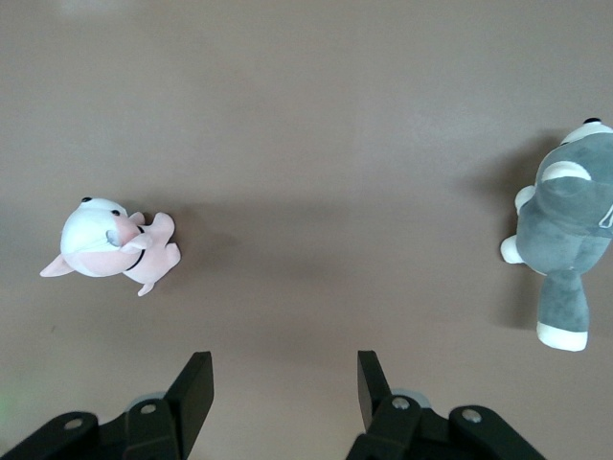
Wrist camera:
Input: If something is placed just left of the grey-and-white husky plush at [565, 212] in the picture, is it on the side of the grey-and-white husky plush at [565, 212] that faces the small pale-pink-and-white plush at [110, 244]?
Output: Yes.
Input: If you packed items into a bag while scanning the picture left to right, would the grey-and-white husky plush at [565, 212] go in after the small pale-pink-and-white plush at [110, 244]?
Output: Yes.
